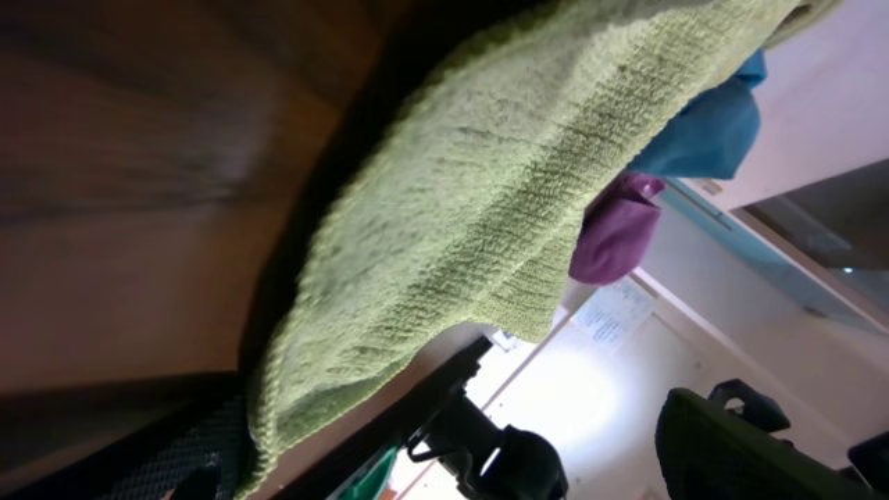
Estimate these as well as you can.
the green cloth at (442,243) vs the blue cloth at (699,147) nearest fingers - The green cloth.
